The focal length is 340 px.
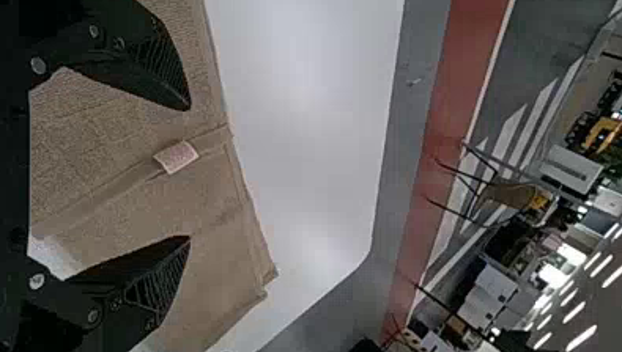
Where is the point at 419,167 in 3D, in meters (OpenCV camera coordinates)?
(0.952, -0.076, 2.977)

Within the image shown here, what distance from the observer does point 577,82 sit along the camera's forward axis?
5759mm

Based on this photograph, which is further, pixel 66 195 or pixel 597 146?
pixel 597 146

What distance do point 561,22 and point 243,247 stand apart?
15.382 feet

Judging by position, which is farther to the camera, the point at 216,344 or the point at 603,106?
the point at 603,106

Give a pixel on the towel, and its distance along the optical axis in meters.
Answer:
(99, 135), 0.248 meters

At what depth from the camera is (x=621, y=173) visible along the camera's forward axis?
828.2 centimetres

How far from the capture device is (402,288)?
15.839 feet

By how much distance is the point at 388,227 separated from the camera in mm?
3189

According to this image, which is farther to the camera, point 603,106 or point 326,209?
point 603,106

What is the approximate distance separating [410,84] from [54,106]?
213.9cm

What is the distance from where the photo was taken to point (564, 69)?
15.995 ft

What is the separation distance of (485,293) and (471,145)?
5744 millimetres

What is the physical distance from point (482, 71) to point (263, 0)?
305.3cm

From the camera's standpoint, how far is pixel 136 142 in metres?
0.27

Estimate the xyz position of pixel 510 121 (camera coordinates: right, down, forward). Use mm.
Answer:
(2550, -693, 4285)

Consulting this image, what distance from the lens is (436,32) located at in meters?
2.04

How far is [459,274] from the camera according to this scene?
7.71 metres
